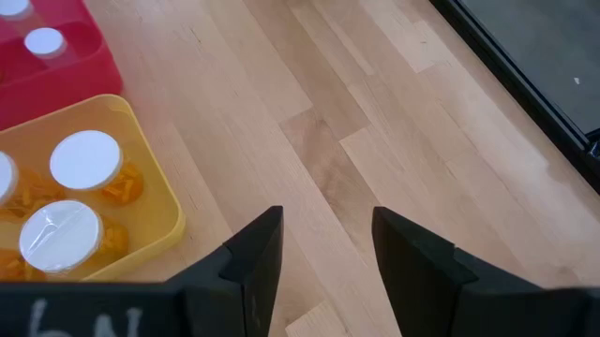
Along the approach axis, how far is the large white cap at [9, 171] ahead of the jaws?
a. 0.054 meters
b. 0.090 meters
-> b
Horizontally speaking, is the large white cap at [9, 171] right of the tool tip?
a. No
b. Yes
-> a
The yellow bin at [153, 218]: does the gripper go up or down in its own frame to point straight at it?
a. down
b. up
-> a
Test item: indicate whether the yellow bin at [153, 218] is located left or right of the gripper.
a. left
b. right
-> a
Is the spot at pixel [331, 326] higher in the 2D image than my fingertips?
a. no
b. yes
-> a
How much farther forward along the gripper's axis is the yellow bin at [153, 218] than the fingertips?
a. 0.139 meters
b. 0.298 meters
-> a
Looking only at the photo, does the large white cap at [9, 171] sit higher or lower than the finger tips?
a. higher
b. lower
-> a
